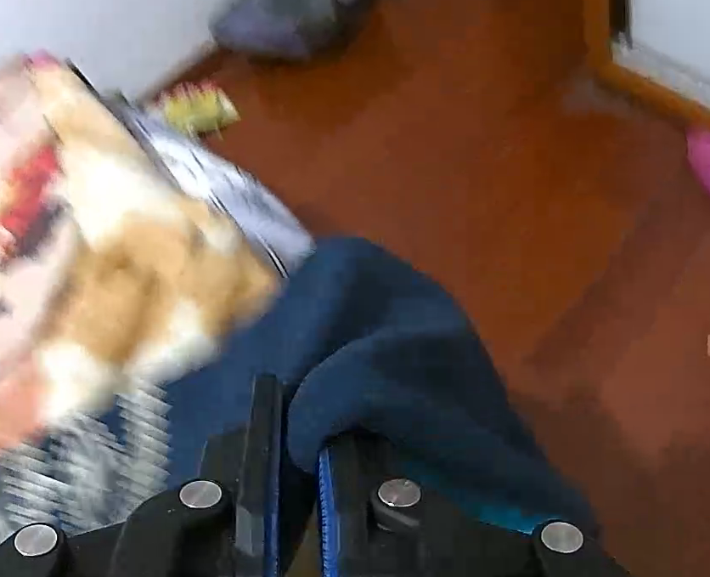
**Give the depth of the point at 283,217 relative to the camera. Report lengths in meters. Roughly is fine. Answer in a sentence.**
The camera is separated from the point at 283,217 by 0.54m.

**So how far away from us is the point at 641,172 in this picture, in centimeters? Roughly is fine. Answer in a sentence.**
The camera is separated from the point at 641,172 by 79cm.

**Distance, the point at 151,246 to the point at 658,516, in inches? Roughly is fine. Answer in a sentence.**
The distance from the point at 151,246 to the point at 658,516 is 25in.

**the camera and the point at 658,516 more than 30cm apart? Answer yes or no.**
yes

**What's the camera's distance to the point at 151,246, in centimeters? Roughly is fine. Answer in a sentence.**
The point at 151,246 has a depth from the camera of 29cm.

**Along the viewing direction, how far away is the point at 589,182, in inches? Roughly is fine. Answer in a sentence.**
The point at 589,182 lies at roughly 32in from the camera.

